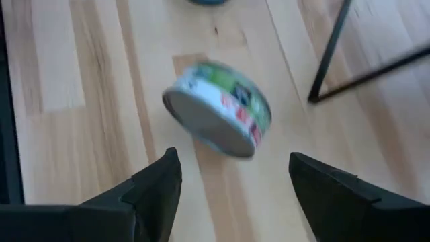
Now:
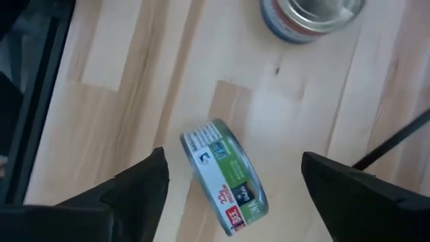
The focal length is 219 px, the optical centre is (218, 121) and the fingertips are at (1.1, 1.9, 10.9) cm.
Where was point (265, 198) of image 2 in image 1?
[261, 96]
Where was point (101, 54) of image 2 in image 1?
[52, 77]
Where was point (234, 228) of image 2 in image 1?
[252, 134]
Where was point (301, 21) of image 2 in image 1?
out of view
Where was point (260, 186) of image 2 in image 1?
[251, 87]
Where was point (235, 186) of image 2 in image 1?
[231, 87]
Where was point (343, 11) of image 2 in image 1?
out of view
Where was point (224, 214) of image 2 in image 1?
[236, 121]
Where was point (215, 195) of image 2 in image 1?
[219, 106]
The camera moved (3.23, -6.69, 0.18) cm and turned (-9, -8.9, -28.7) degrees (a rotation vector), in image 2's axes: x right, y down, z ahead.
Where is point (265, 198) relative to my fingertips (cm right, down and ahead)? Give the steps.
In image 1: (261, 96)
Lens distortion: small
Without the rotation = (261, 96) rotated by (9, 8.9, 28.7) degrees = (314, 94)
Shift in y = 94 − 198 = -104 px
Pixels from centre = 94 − 121 = -27 px
Depth = (focal length × move down − pixels from centre × move ahead) ÷ shift = (219 × (-6.69) − (-27) × 0.18) ÷ (-104) = (-1465.11 − (-4.86)) ÷ (-104) = -1460.25 ÷ (-104) = 14.0 cm
Right of the camera = (x − centre x) × depth ÷ focal length = (265 − 218) × 14.0 ÷ 219 = 3.0 cm
Down from the camera = (y − centre y) × depth ÷ focal length = (198 − 121) × 14.0 ÷ 219 = 4.9 cm
From the fingertips = (right, down, depth) − fingertips = (3.0, 4.9, 14.0) − (1.1, 1.9, 10.9) = (1.9, 3.0, 3.1) cm
Is that point where the fingertips would close? no
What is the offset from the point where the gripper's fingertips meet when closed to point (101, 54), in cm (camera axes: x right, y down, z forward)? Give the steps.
In image 1: (52, 77)
Lens distortion: small
Without the rotation = (52, 77) rotated by (9, 8.9, 28.7) degrees = (137, -20)
Shift in y = -20 − 54 = -74 px
Pixels from centre = -20 − 121 = -141 px
Depth = (focal length × move down − pixels from centre × move ahead) ÷ shift = (219 × (-6.69) − (-141) × 0.18) ÷ (-74) = (-1465.11 − (-25.38)) ÷ (-74) = -1439.73 ÷ (-74) = 19.5 cm
Right of the camera ≈ -10.6 cm
Down from the camera ≈ -6.1 cm
From the fingertips = (right, down, depth) − fingertips = (-10.6, -6.1, 19.5) − (1.1, 1.9, 10.9) = (-11.7, -8.0, 8.6) cm
Is that point where the fingertips would close? no
